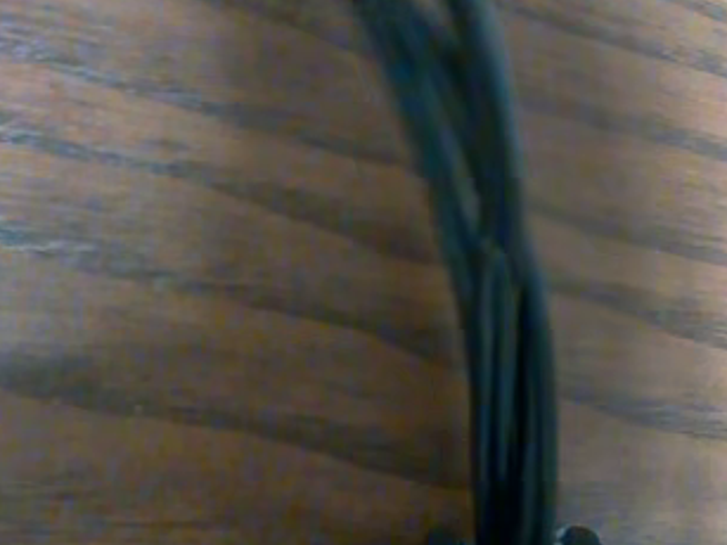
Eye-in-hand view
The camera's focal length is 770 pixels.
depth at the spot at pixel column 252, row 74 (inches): 3.8
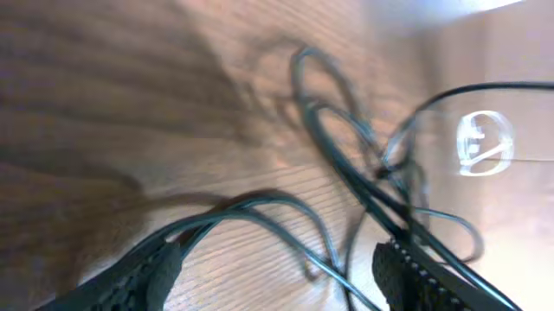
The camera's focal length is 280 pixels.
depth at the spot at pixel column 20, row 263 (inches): 3.2
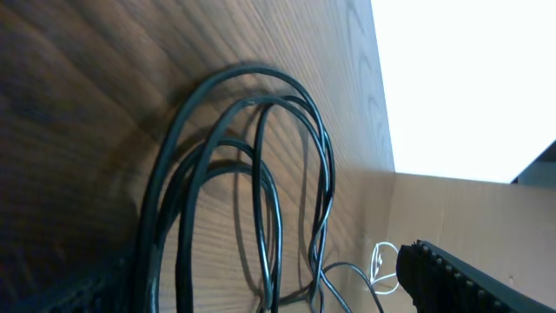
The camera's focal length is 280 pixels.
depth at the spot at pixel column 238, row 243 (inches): 6.5
